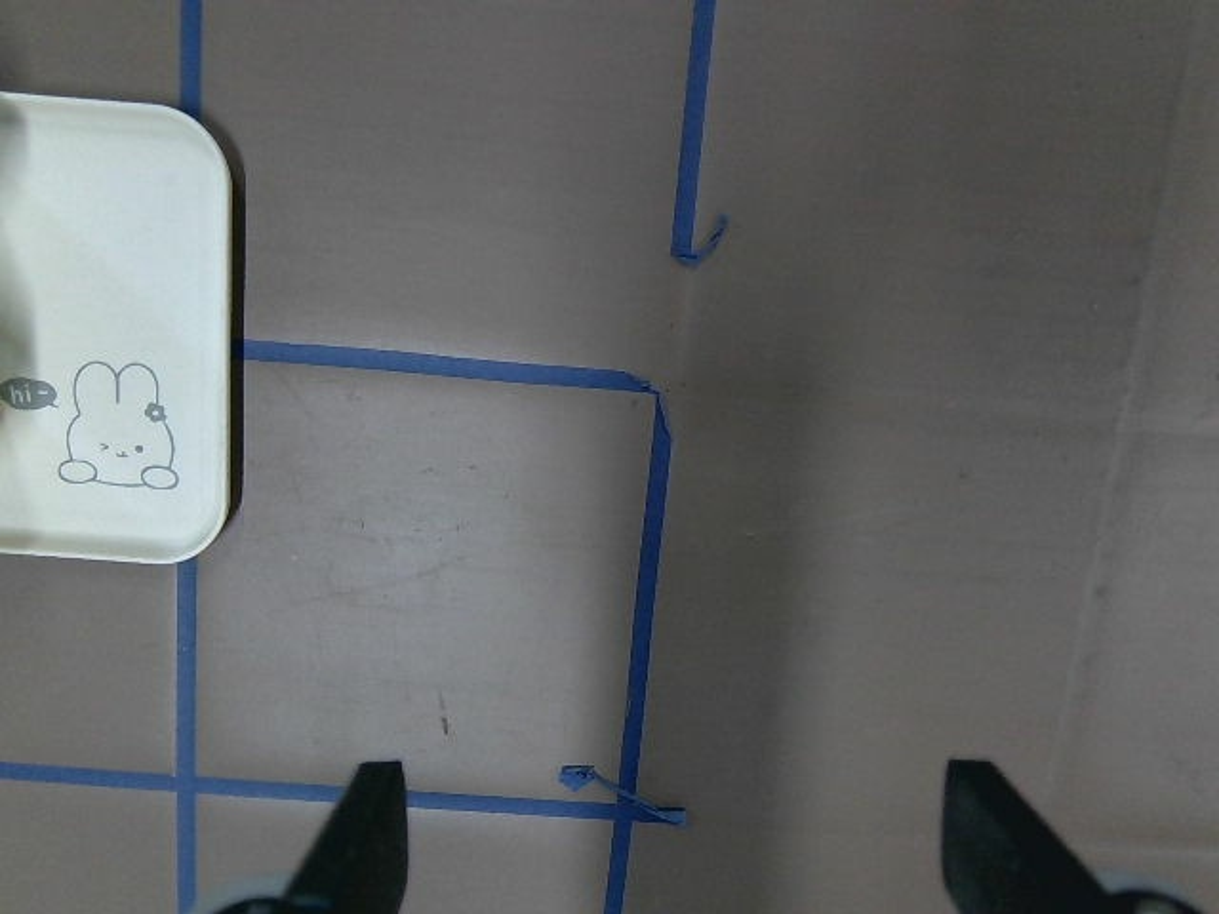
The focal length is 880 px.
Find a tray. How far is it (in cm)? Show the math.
Position in the image: (117, 191)
Edges: (115, 103), (115, 558)
Span in pixels = 558 - 103 = 455 px
True span ~ 22.4 cm
Depth = focal length * true span / span in pixels = 880 * 22.4 / 455 = 43.3 cm
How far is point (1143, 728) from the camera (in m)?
0.494
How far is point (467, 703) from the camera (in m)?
0.478
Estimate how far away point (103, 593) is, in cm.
46.1
